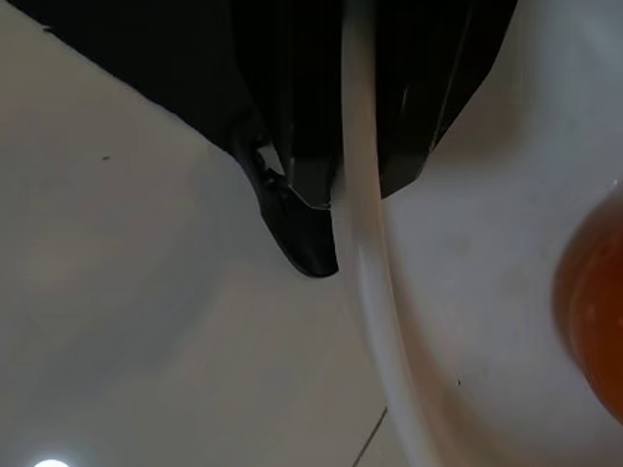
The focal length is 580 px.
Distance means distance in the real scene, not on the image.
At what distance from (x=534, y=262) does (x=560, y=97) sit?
0.132 ft

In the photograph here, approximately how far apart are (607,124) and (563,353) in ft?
0.19

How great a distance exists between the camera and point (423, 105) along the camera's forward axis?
0.07 m

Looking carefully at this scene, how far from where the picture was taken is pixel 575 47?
14.5 cm

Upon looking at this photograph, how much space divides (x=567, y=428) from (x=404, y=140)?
0.305 ft

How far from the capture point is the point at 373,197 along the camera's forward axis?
2.95 inches

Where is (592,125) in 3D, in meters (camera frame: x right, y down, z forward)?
(0.069, -0.026, 0.148)

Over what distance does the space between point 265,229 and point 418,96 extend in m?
0.53

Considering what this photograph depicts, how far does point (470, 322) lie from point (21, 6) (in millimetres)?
577

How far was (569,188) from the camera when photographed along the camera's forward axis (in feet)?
0.47

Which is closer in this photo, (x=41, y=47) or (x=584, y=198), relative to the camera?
(x=584, y=198)

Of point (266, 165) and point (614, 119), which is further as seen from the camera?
point (266, 165)

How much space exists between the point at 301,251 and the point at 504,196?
44.2 cm

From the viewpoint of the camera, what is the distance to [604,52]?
0.15 m

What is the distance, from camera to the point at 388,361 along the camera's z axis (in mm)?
78

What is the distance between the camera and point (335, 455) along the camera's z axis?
0.60 metres

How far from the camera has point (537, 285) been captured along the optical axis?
0.14 metres

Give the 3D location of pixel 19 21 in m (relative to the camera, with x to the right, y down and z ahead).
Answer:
(-0.278, -0.202, 0.557)

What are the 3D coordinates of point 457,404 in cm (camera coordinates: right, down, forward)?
(3.3, 3.8, 12.9)

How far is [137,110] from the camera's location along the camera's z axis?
57.2cm
